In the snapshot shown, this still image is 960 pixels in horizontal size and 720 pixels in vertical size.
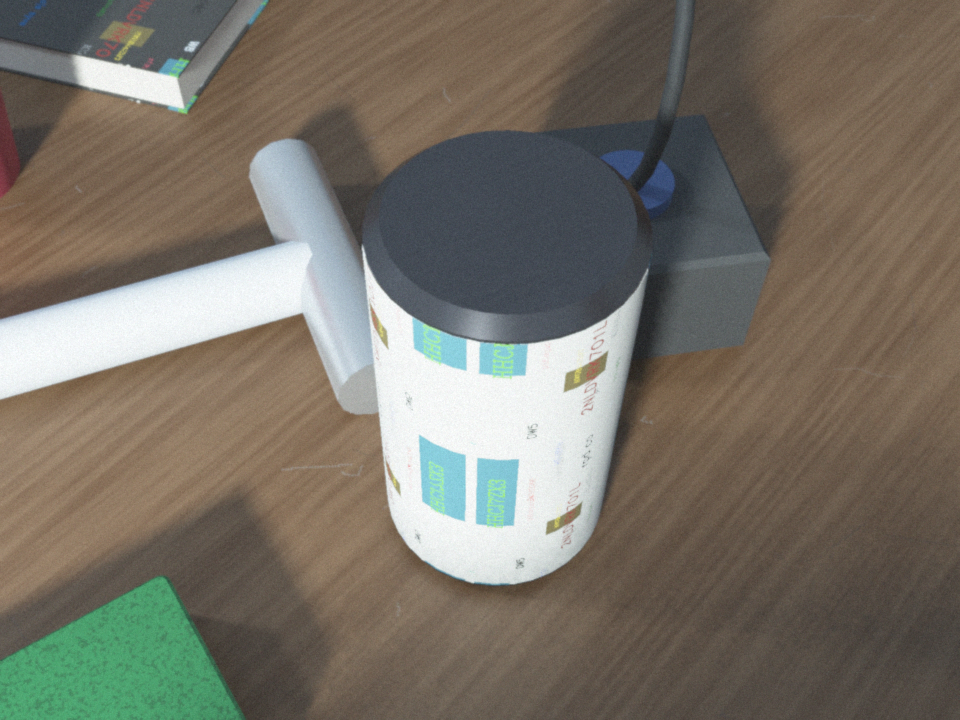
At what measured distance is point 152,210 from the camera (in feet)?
1.37

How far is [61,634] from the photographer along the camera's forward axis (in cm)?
28.8

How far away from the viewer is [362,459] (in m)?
0.35

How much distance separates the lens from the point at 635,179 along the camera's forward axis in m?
0.34

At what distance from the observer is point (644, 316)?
1.171 feet

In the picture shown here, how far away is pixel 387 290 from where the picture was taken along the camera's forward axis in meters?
0.24

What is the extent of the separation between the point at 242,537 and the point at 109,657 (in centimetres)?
5.9

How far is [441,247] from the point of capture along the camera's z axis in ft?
0.79

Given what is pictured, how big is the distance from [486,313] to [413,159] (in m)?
0.05

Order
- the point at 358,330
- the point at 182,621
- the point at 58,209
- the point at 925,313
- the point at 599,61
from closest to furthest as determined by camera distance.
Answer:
the point at 182,621 → the point at 358,330 → the point at 925,313 → the point at 58,209 → the point at 599,61

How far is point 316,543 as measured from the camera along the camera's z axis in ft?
1.09

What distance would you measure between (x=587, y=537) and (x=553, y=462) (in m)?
0.06

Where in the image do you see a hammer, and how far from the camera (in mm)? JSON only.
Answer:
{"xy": [222, 295], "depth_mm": 362}

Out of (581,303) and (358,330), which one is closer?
(581,303)

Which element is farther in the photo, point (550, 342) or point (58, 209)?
point (58, 209)

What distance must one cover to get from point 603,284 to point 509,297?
0.067 ft

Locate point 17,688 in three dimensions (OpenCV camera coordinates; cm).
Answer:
(-11.7, 8.3, 27.9)

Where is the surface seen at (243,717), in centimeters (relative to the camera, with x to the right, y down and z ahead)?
(-5.9, 9.0, 27.6)
